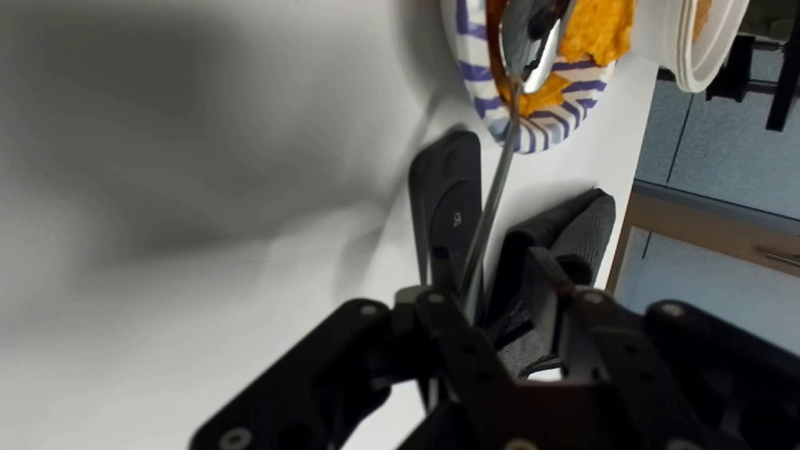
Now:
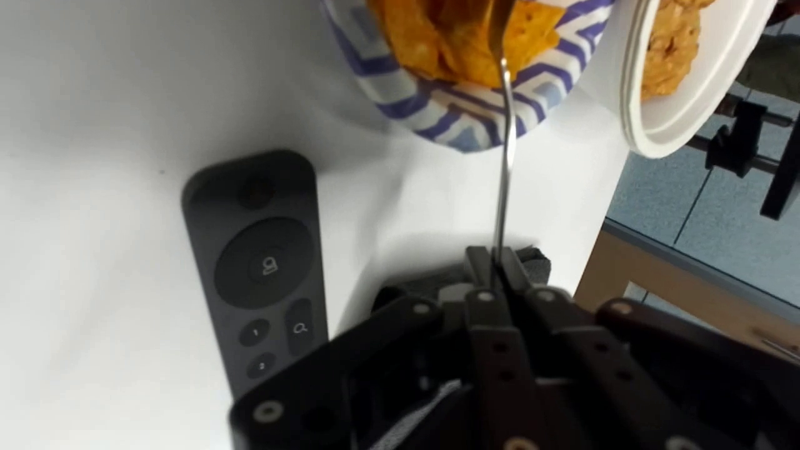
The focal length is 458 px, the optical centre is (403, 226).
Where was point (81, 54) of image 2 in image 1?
[371, 83]
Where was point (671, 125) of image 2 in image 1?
[703, 63]
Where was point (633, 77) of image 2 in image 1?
[688, 30]
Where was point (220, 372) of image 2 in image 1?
hidden
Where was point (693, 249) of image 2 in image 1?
[685, 184]
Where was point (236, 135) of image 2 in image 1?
[437, 125]
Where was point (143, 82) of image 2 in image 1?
[396, 97]
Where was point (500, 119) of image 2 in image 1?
moved
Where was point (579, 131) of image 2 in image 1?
[622, 84]
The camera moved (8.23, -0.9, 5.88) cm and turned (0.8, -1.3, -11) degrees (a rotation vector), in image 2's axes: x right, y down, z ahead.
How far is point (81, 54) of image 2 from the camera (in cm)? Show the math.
In image 1: (371, 83)
Lens distortion: small
Corrected for the turn = (371, 83) rotated by (-0.8, 1.3, 11) degrees = (409, 88)
Disparity in x = 409 - 81 = 328 px
Pixels from centre = 409 - 403 = 6 px
Depth = (focal length * move right - pixels from centre * move ahead) / disparity = (458 * 8.23 - 6 * 5.88) / 328 = (3769.34 - 35.28) / 328 = 3734.06 / 328 = 11.4 cm
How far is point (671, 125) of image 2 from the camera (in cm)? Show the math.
In image 1: (703, 63)
Lens distortion: small
Corrected for the turn = (703, 63) rotated by (-0.8, 1.3, 11) degrees = (742, 129)
Disparity in x = 742 - 671 = 71 px
Pixels from centre = 742 - 403 = 339 px
Depth = (focal length * move right - pixels from centre * move ahead) / disparity = (458 * 8.23 - 339 * 5.88) / 71 = (3769.34 - 1993.32) / 71 = 1776.02 / 71 = 25.0 cm
